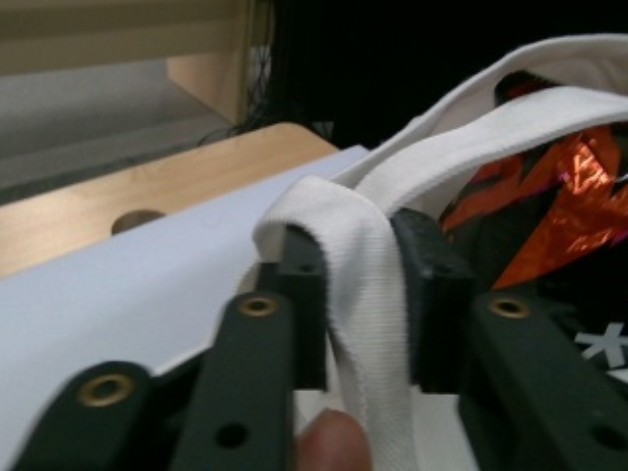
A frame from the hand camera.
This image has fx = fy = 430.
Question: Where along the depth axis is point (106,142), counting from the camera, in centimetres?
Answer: Approximately 164.2 cm

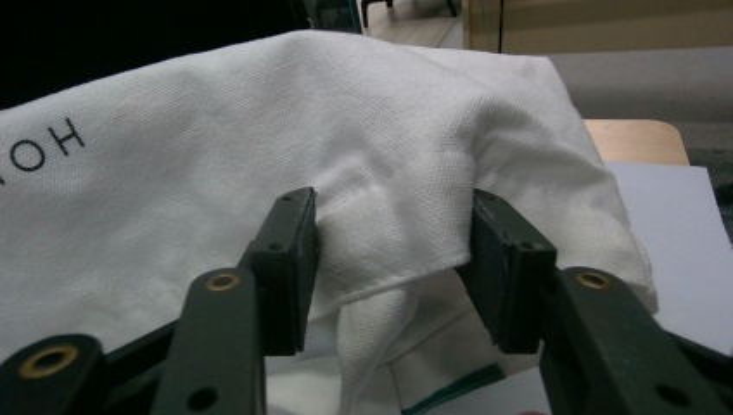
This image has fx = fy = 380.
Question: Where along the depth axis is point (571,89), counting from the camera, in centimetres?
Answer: Approximately 179.5 cm

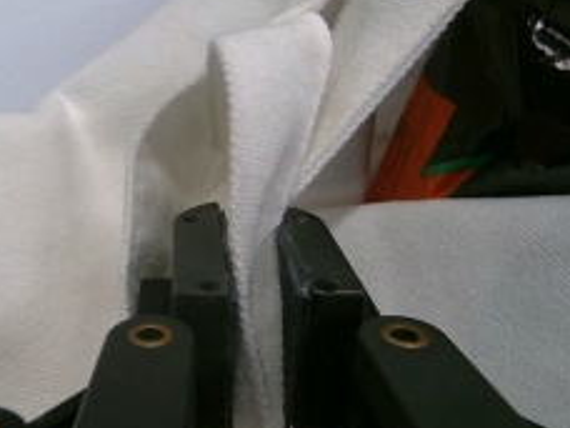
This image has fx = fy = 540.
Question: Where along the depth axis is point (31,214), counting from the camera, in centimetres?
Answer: Approximately 12.6 cm

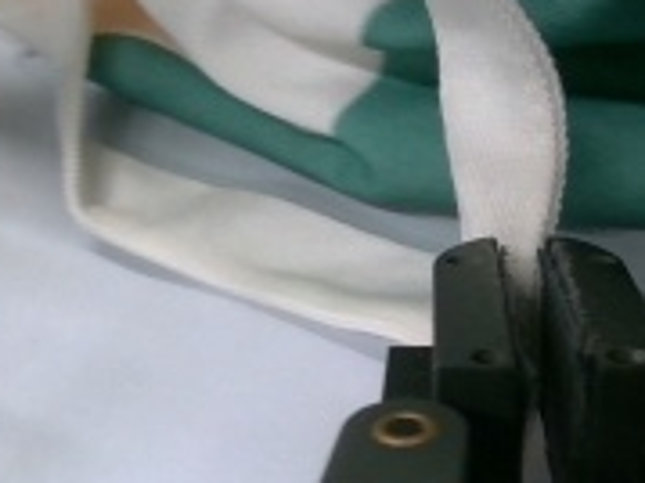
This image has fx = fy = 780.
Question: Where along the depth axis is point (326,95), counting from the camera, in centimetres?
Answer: Approximately 17.0 cm

